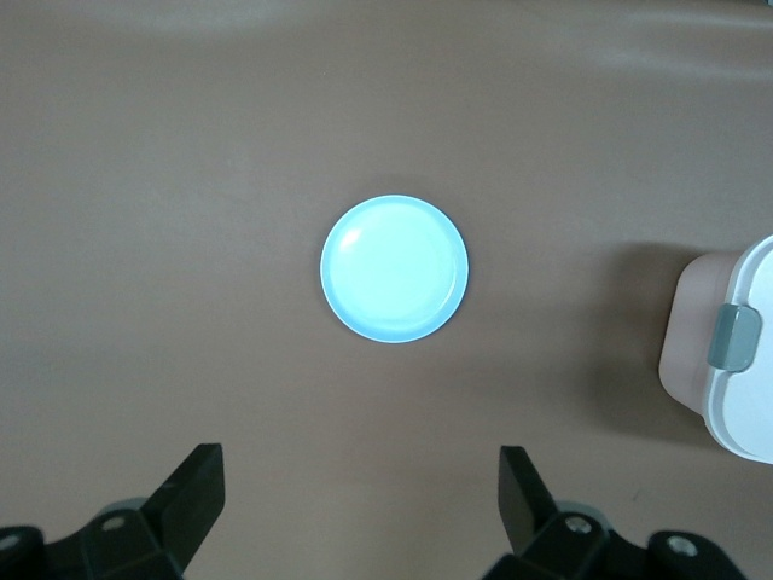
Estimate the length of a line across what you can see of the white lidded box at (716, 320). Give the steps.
Real size ≈ 21.1 cm
Edge pixels: (716, 253), (716, 438)
Apparent size = 438 - 253 = 185 px
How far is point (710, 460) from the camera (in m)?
0.63
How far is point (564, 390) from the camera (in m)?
0.62
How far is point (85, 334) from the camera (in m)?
0.62
